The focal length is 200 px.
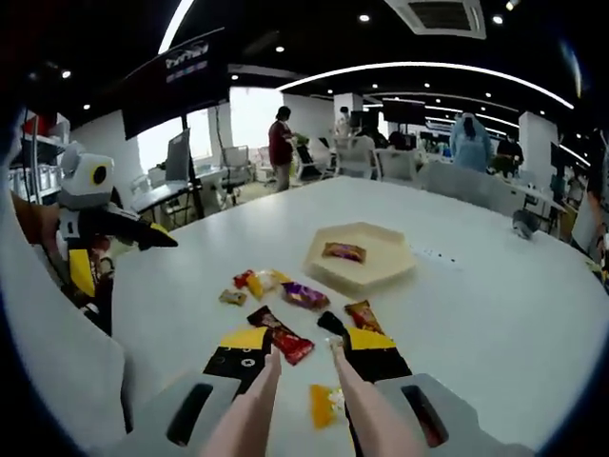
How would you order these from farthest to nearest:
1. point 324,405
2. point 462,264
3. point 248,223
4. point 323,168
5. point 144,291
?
1. point 323,168
2. point 248,223
3. point 462,264
4. point 144,291
5. point 324,405

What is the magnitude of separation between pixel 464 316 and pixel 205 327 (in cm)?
39.6

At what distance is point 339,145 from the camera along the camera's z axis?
2.218 metres

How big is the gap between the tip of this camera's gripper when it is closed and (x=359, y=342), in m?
0.044

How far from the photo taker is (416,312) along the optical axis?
25.4 centimetres

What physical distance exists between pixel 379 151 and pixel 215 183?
1.751m

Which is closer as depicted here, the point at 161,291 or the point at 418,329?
the point at 418,329

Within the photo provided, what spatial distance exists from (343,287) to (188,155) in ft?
2.468

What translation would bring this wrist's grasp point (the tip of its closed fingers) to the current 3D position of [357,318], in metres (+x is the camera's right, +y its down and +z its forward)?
(0.056, 0.056, 0.123)

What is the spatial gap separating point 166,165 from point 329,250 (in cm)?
98.5

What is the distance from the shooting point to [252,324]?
0.251 m

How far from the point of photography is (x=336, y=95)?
524.8 cm

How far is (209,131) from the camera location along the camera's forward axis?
3.850 m

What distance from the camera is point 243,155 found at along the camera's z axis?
2747 millimetres

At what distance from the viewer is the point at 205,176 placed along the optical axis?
185.3 centimetres

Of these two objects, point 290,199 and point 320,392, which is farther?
point 290,199

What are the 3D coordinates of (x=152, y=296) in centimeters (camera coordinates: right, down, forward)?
(-30.4, 11.9, 29.6)

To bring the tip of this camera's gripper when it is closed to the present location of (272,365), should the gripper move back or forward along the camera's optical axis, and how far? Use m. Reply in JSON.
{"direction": "back", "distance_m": 0.058}

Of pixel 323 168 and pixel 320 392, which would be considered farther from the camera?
pixel 323 168

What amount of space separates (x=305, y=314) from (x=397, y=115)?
9.417 feet

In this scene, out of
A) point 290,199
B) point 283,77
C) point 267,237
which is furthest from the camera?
point 283,77

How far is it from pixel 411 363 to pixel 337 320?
0.383 feet

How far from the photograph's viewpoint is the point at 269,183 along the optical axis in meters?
4.469

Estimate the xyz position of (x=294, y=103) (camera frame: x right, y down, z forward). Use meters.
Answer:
(-0.389, -3.878, 4.975)

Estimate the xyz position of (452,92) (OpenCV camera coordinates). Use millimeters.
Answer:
(3642, -3606, 3087)

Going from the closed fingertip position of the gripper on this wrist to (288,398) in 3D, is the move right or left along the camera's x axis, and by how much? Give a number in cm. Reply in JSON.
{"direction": "left", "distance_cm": 3.1}

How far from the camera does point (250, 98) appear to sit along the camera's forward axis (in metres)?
4.178
